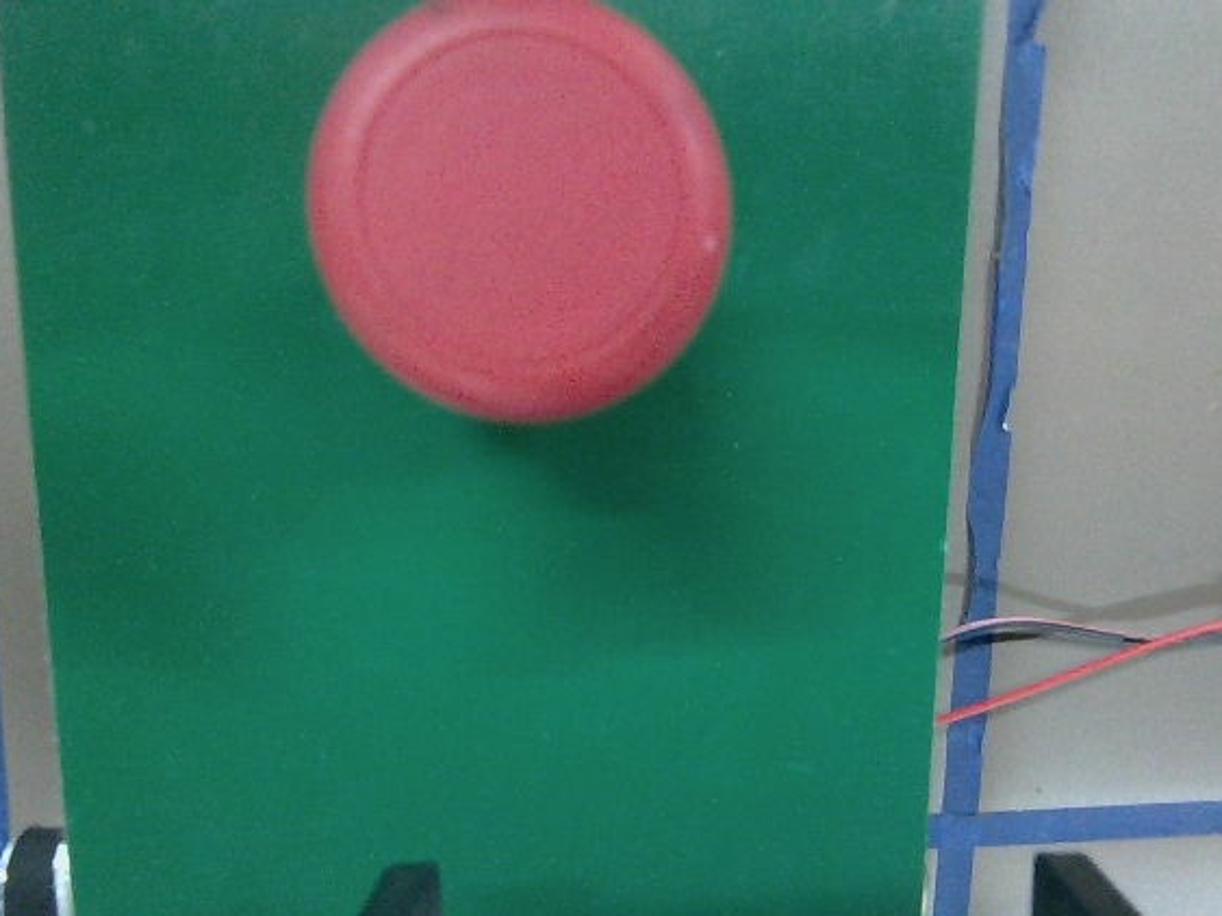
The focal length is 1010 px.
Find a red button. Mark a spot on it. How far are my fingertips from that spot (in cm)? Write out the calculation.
Where the fingertips would meet: at (729, 884), depth: about 16.0 cm
Red button: at (517, 174), depth: about 12.0 cm
Ahead = object depth - fingertip depth = 12.0 - 16.0 = -4.0 cm
Right of the fingertips: about -2.8 cm
Down from the fingertips: about -9.9 cm
Straight-line distance = sqrt(ahead^2 + right^2 + down^2) = sqrt((-4.0)^2 + (-2.8)^2 + (-9.9)^2) = 11.0 cm
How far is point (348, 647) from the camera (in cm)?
16.7
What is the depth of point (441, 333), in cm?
12.1
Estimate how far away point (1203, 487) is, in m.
0.258
